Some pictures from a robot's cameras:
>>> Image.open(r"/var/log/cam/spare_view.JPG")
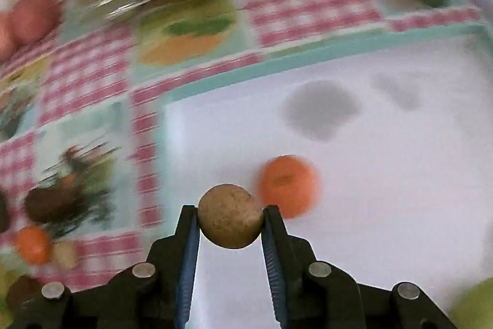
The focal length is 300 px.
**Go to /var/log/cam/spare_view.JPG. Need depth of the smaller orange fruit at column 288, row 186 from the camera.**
about 16.3 cm

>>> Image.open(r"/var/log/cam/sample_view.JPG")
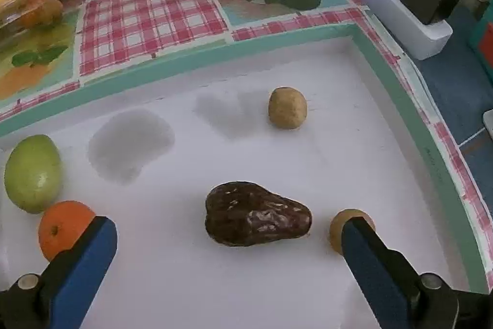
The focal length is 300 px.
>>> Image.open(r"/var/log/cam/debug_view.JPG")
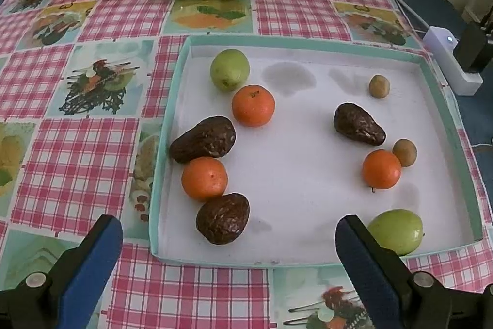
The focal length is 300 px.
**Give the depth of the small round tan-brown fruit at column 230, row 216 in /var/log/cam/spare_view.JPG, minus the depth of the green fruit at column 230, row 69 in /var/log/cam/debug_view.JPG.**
-16.8 cm

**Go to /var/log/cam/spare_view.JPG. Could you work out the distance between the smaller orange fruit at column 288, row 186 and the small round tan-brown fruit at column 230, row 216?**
about 6.6 cm

